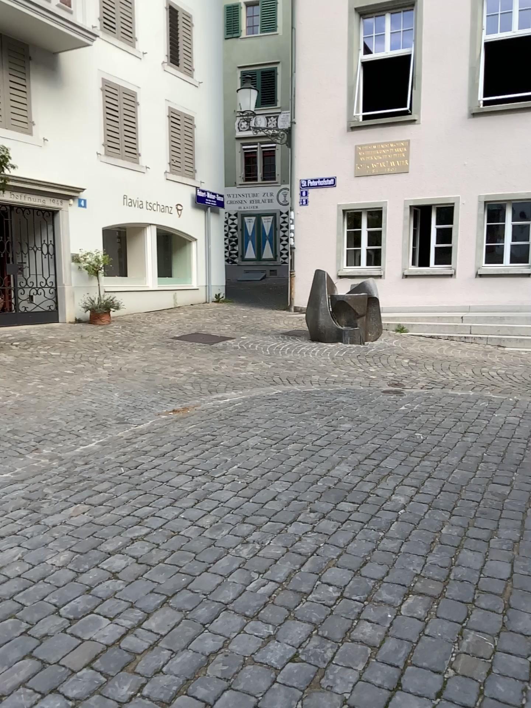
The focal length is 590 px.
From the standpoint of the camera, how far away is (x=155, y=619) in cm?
231

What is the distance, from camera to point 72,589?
2.54 metres

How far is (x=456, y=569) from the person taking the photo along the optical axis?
270 centimetres

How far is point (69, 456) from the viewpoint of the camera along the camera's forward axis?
427 cm

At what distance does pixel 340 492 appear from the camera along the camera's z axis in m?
3.61

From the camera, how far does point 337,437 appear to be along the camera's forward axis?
4.76 m

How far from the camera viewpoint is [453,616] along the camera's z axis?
235 centimetres

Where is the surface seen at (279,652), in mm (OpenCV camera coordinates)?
(46, 1085, 2121)

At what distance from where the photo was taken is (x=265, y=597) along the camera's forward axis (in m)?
2.47

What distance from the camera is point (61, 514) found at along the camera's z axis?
3.29 m

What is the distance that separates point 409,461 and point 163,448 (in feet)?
5.98

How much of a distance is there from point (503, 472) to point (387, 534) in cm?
130

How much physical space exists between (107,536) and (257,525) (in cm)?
78

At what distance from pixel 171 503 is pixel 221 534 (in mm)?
509

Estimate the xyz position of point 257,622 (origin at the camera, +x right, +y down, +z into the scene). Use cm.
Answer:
(-4, 106, 230)

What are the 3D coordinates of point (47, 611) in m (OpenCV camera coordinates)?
(-0.89, 1.05, 2.38)
